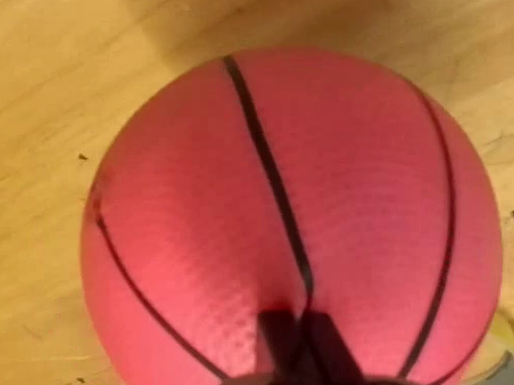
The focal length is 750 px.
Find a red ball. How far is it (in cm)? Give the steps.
Location: (293, 196)
Endpoints: (83, 227), (498, 221)
Size in the image = sqrt((498 - 83)^2 + (227 - 221)^2) = 415 px
Real size: about 10.1 cm
Depth = focal length * real size / size in the image = 750 * 10.1 / 415 = 18.3 cm
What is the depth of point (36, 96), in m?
0.349
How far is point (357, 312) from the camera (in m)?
0.163
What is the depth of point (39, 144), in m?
0.370
